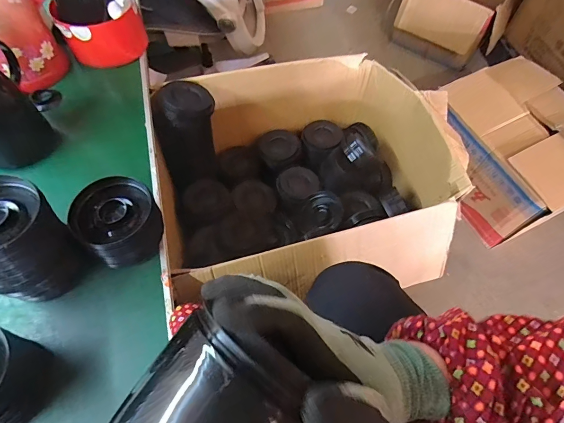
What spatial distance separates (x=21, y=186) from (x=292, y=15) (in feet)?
7.330

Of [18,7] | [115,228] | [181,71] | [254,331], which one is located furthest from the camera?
[181,71]

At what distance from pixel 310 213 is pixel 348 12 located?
195.9cm

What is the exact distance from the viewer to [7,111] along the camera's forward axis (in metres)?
0.628

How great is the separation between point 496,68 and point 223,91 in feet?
3.437

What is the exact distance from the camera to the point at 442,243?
2.484 feet

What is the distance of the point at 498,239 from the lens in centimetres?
138.8

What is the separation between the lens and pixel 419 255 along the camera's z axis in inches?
29.83

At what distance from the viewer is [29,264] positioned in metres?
0.499

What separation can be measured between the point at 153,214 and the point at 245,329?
44.6cm

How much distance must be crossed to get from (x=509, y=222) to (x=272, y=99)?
100.0cm

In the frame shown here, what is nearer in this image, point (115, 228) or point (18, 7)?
point (115, 228)

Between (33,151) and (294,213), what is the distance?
0.590 meters

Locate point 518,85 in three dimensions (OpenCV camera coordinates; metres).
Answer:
(0.883, -0.470, 1.294)

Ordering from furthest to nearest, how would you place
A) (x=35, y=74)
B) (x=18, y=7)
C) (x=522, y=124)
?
(x=522, y=124), (x=35, y=74), (x=18, y=7)

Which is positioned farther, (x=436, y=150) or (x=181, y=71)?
(x=181, y=71)

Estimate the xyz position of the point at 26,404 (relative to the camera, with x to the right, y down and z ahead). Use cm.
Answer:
(-33.1, 25.1, 47.1)

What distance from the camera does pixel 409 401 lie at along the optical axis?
0.247 meters

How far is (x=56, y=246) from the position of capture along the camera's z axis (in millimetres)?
517

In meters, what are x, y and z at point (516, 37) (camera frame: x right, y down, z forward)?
(1.289, -0.952, 1.900)

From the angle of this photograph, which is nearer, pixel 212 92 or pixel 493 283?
pixel 212 92

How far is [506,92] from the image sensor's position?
1.318 meters

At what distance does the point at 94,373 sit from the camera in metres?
0.512
